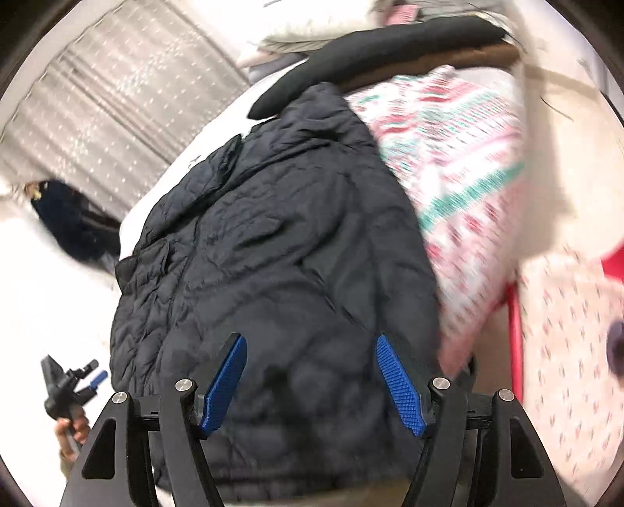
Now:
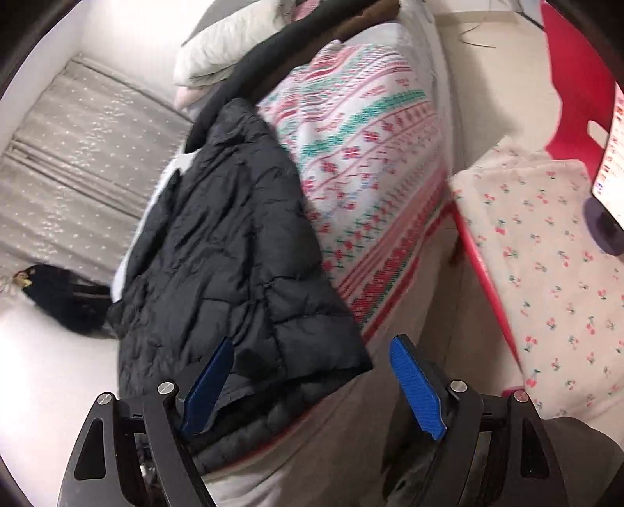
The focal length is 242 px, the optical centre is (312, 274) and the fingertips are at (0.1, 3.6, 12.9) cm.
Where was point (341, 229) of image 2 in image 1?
[453, 312]
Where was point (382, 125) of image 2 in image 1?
[500, 202]
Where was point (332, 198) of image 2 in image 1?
[454, 276]
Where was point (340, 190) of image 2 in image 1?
[460, 269]
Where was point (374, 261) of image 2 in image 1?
[459, 344]
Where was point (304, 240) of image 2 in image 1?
[423, 313]
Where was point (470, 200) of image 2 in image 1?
[532, 293]
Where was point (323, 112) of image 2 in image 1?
[443, 154]
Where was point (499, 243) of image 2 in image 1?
[540, 341]
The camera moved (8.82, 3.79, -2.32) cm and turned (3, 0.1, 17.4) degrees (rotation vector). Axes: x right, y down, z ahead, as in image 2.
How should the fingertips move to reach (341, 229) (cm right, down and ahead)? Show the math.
Match in image 1: (453, 312)
Lens distortion: too large to triangulate
Estimated depth ≈ 18.3 cm
Right of the camera = (x - centre x) × depth / focal length = (341 - 312) × 18.3 / 242 = 2.2 cm
Down from the camera = (y - centre y) × depth / focal length = (229 - 274) × 18.3 / 242 = -3.4 cm
From the fingertips = (right, down, depth) - fingertips = (2.2, -3.4, 18.3) - (0.1, 3.6, 12.9) = (2.1, -7.0, 5.4) cm
Would closing now pinch that exact spot? no
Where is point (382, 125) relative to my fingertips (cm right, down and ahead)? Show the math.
Match in image 1: (500, 202)
Lens distortion: too large to triangulate
Estimated depth ≈ 20.9 cm
Right of the camera ≈ 7.3 cm
Down from the camera ≈ -15.4 cm
From the fingertips = (right, down, depth) - fingertips = (7.3, -15.4, 20.9) - (0.1, 3.6, 12.9) = (7.2, -19.0, 8.0) cm
Would closing now pinch that exact spot? no
